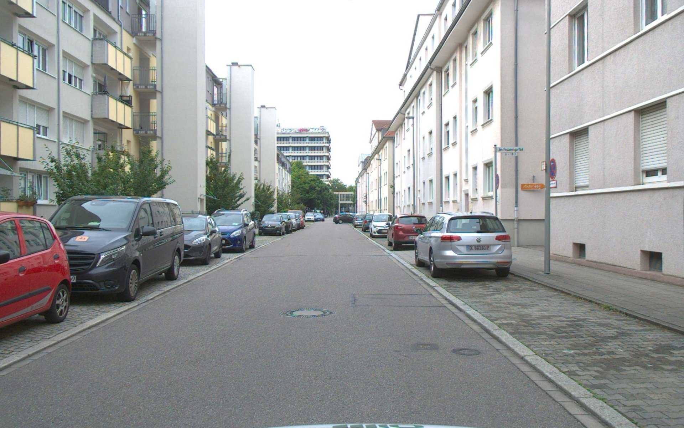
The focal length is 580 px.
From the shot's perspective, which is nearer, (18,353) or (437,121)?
(18,353)

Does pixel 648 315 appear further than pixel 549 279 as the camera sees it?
No

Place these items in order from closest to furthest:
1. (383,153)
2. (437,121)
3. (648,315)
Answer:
(648,315) → (437,121) → (383,153)

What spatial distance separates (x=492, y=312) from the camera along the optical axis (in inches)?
335

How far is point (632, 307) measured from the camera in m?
8.47

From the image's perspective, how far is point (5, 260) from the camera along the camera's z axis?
667 cm

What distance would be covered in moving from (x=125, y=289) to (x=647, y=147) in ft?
34.8

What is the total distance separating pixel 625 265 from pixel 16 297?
11.5 meters

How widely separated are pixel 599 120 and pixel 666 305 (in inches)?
251

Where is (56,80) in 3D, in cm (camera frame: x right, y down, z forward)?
(-1334, -569, 2638)

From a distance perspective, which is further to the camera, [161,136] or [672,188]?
[161,136]

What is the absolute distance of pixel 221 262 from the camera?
17.9m

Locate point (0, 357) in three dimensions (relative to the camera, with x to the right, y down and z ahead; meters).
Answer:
(-3.81, 1.54, 6.32)

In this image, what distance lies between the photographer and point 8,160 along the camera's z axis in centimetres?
2258

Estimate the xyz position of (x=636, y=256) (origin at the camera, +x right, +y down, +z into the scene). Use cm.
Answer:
(606, 91, 1205)

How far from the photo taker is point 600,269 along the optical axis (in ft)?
43.7

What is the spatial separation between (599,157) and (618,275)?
308cm

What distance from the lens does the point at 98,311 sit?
9.23 m

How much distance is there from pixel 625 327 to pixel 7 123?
21527 millimetres

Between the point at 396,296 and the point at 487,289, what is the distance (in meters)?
2.04

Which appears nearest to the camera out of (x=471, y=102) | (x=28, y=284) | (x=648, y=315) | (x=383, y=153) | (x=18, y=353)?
(x=18, y=353)

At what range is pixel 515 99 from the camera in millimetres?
22966

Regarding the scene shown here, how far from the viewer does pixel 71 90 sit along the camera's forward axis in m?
27.9
